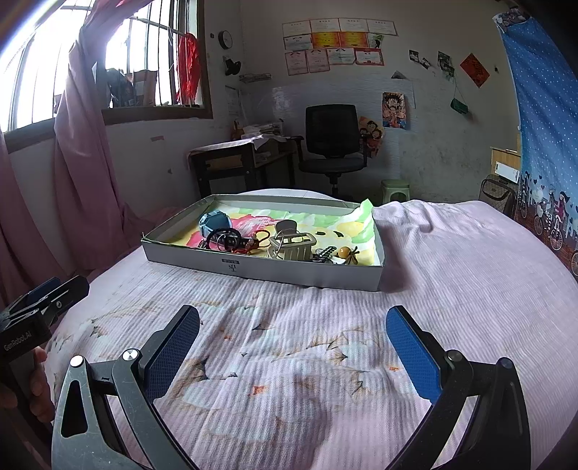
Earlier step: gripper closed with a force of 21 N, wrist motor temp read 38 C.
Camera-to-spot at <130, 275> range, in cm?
approximately 26.8 cm

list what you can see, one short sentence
There's a grey tray of assorted items on a pale cloth, gripper fingers, a desk, an office chair, a window with curtains, papers on the wall and a blue patterned hanging.

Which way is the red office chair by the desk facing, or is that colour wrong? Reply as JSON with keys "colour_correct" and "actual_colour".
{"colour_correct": false, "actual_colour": "black"}

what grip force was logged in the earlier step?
The logged grip force was 21 N.

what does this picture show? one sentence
A gripper's fingers reach over a cloth-covered surface with a tray of mixed objects on it, in a room with a desk and chair at the back.

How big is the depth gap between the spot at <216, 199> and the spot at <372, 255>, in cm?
approximately 19.8 cm

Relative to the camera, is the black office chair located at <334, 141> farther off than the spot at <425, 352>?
yes

